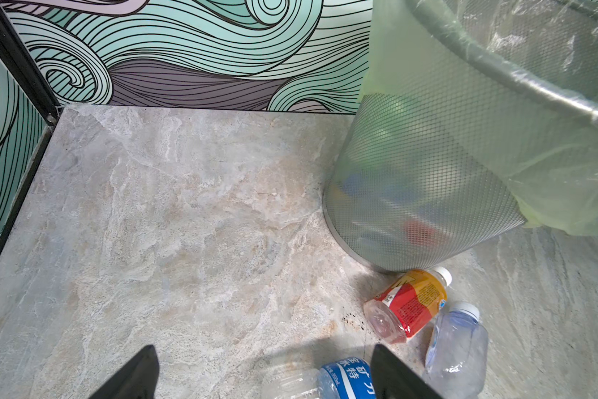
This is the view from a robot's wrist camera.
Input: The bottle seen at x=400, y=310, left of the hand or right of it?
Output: Right.
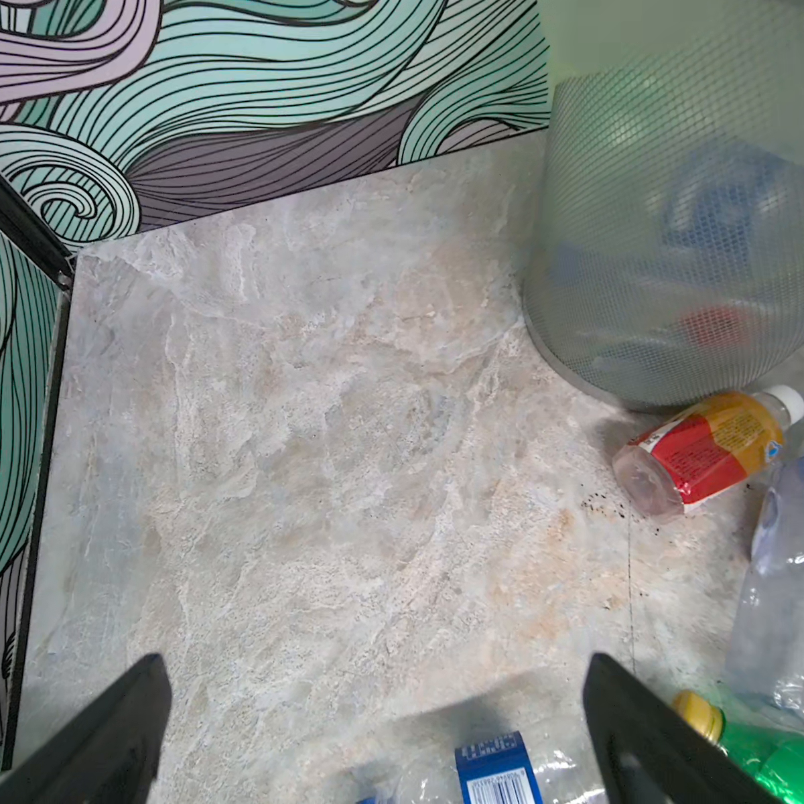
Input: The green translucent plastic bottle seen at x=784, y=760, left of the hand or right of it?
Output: Right.
